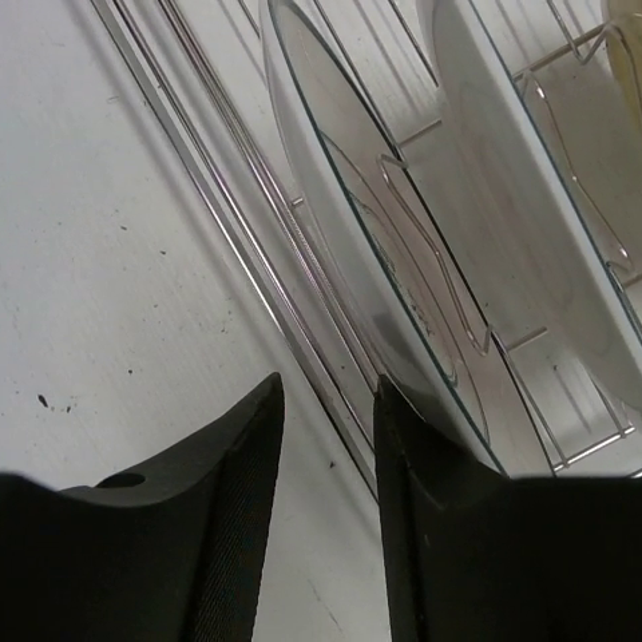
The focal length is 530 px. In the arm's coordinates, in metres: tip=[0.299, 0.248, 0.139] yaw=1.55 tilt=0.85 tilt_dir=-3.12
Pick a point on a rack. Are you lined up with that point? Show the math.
Rack: pixel (347, 407)
Going straight down, the gripper lands at: (347, 351)
Error right in the image ~ 0.001 m
Error up in the image ~ -0.029 m
Image right, in the arm's axes = (cos(yaw), sin(yaw)) = (cos(1.55), sin(1.55)) = (0.021, 1.000)
Image up, in the arm's axes = (-sin(yaw), cos(yaw)) = (-1.000, 0.021)
Move = error right * image right + error up * image up = 0.001 * (0.021, 1.000) + (-0.029) * (-1.000, 0.021) = (0.029, 0.000) m
Goal = tip + move = (0.299, 0.248) + (0.029, 0.000) = (0.328, 0.248) m
Distance to move = sqrt(0.029**2 + 0.000**2) = 0.029 m
Lined up (within 0.02 m)? 0.029 >= 0.02, so no
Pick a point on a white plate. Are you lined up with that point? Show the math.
White plate: pixel (526, 181)
Going straight down, the gripper lands at: (347, 351)
Error right in the image ~ 0.042 m
Error up in the image ~ 0.047 m
Image right, in the arm's axes = (cos(yaw), sin(yaw)) = (cos(1.55), sin(1.55)) = (0.021, 1.000)
Image up, in the arm's axes = (-sin(yaw), cos(yaw)) = (-1.000, 0.021)
Move = error right * image right + error up * image up = 0.042 * (0.021, 1.000) + 0.047 * (-1.000, 0.021) = (-0.046, 0.043) m
Goal = tip + move = (0.299, 0.248) + (-0.046, 0.043) = (0.253, 0.291) m
Distance to move = sqrt((-0.046)**2 + 0.043**2) = 0.063 m
Lined up (within 0.02 m)? 0.063 >= 0.02, so no
